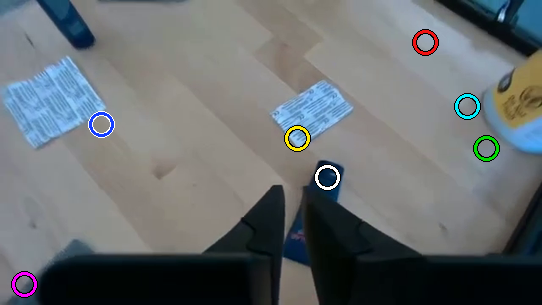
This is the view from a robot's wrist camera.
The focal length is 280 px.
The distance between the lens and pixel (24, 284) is 0.24 meters.
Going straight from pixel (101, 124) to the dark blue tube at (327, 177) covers 0.25 meters.
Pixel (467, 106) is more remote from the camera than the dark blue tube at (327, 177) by 0.07 meters.
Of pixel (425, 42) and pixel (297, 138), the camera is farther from pixel (425, 42).
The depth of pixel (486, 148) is 0.33 meters.
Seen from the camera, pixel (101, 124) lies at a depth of 0.31 meters.
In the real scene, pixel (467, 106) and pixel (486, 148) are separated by 0.06 meters, point to point.
